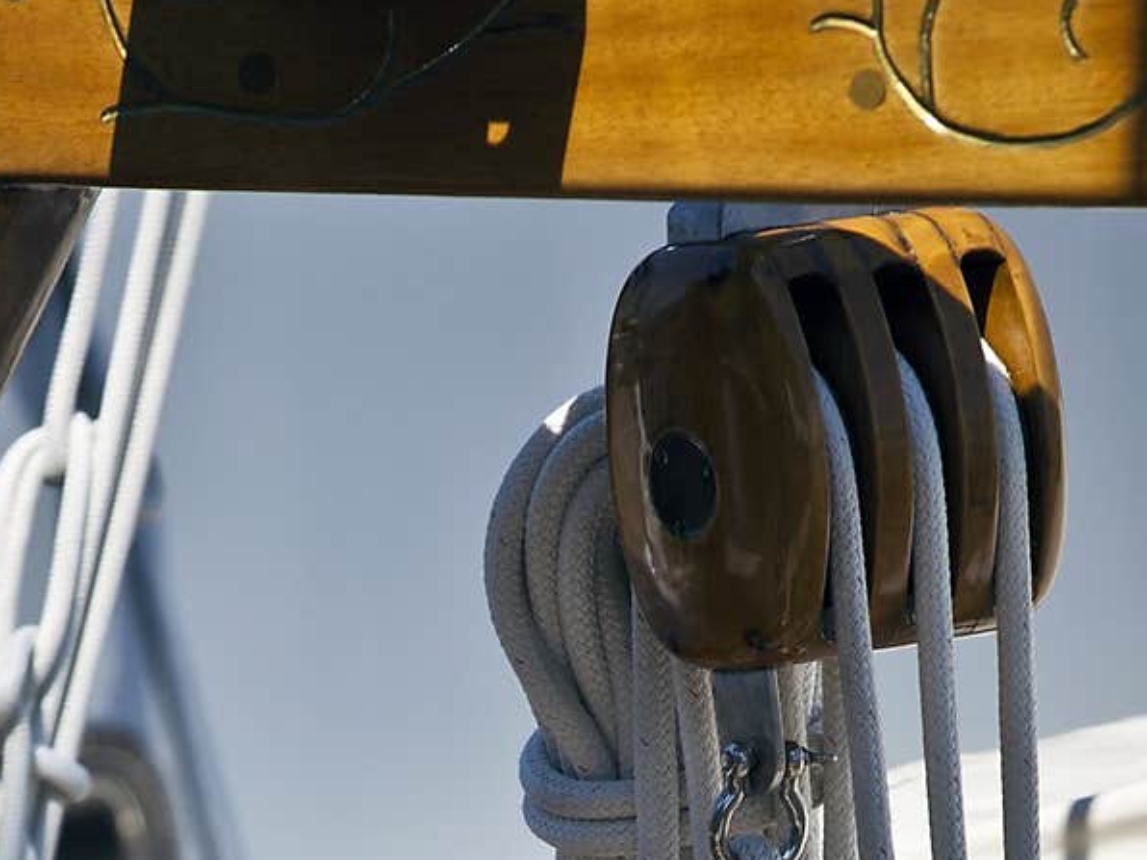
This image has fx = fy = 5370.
Estimate the camera's range to the dark brown wooden pulley block at (770,441).
Answer:
Close to 1.70 m.
